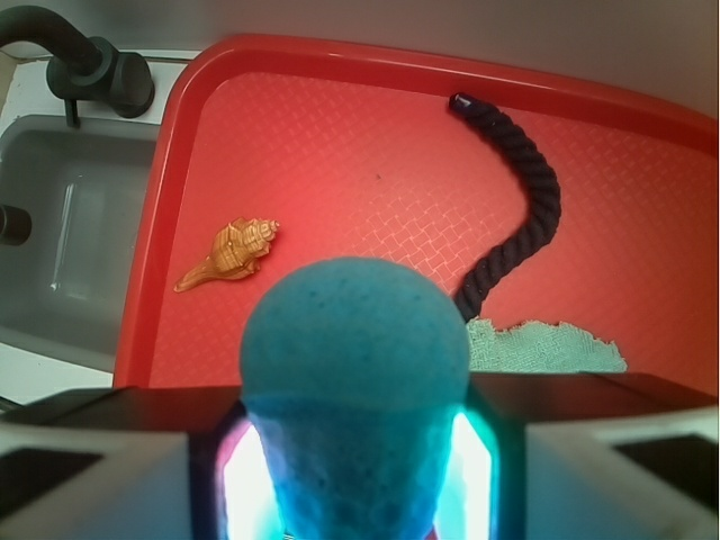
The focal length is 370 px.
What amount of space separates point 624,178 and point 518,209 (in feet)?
0.25

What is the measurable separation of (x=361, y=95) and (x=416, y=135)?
0.05m

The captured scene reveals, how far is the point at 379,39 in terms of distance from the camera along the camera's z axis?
22.8cm

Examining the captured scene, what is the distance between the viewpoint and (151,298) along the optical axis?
24.3 cm

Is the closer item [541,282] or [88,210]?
[541,282]

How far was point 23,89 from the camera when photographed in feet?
0.90

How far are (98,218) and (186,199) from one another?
8.3cm

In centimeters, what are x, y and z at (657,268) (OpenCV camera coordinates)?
(20.4, -0.5, 22.5)

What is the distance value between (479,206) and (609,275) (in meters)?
0.09

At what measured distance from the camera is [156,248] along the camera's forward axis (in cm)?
24.1

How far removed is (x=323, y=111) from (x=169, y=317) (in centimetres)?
17.4

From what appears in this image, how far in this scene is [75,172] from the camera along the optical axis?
0.28m

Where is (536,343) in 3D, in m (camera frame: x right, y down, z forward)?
(0.119, 0.042, 0.224)

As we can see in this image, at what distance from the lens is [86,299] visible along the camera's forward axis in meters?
0.27

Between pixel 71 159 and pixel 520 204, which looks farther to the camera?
pixel 71 159

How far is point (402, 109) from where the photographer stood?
24.2 cm

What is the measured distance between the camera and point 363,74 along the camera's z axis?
0.24m

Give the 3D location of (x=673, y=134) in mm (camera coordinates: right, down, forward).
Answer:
(221, -94, 224)

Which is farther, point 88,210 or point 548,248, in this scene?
point 88,210

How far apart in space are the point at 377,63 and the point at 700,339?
279 mm

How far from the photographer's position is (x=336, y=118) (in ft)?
0.80
